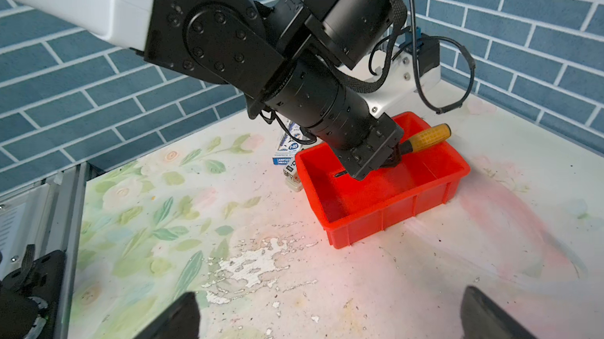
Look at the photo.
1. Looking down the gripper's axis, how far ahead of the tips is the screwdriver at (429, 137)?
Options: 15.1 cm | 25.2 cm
25.2 cm
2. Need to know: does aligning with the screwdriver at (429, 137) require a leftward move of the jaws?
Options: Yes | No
No
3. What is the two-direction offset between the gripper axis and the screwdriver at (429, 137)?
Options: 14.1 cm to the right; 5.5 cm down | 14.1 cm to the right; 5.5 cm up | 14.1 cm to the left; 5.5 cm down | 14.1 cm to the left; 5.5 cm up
14.1 cm to the right; 5.5 cm down
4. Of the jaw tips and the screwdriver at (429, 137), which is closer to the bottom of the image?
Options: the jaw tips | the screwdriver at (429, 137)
the jaw tips
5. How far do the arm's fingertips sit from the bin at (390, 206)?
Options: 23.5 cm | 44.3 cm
23.5 cm
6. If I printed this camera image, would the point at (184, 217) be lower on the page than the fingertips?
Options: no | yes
no
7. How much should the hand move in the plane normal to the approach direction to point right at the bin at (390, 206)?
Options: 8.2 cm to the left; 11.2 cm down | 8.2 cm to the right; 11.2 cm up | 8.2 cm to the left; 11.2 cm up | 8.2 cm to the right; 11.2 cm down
8.2 cm to the right; 11.2 cm down
